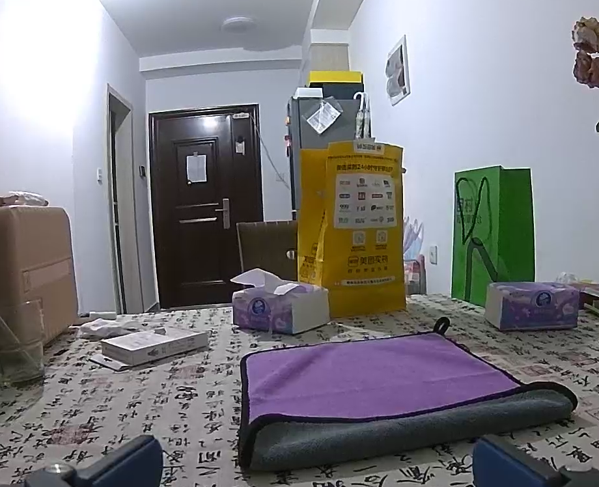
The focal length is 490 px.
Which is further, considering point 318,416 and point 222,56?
point 222,56

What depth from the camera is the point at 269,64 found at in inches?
197.18

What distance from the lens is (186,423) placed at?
0.425m

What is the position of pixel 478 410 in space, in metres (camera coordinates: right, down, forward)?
(0.151, 0.137, 0.372)

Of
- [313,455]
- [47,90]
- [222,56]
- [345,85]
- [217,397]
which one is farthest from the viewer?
[222,56]

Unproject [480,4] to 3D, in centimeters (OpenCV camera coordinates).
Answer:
(66.4, -93.4, 160.5)

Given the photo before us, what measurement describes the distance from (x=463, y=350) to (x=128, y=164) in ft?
14.476

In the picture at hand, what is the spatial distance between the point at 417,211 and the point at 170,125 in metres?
3.455

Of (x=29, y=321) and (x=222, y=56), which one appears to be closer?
(x=29, y=321)

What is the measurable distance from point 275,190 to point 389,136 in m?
2.310

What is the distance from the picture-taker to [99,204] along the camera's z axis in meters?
3.460

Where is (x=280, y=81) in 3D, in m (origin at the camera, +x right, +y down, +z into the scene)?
(-0.220, -1.798, 5.185)

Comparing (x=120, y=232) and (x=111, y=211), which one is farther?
(x=120, y=232)

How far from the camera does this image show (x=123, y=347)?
2.050 ft

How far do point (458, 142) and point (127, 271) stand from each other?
10.931ft

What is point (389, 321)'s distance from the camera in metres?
0.807

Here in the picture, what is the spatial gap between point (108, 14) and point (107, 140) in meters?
1.129

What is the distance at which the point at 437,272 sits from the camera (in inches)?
90.10

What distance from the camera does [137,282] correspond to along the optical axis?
451.9 cm

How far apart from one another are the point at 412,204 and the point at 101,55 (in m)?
2.717

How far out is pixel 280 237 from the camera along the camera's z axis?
161.2 cm

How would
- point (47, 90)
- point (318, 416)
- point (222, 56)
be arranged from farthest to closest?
point (222, 56)
point (47, 90)
point (318, 416)

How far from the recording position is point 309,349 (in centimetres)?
63.1
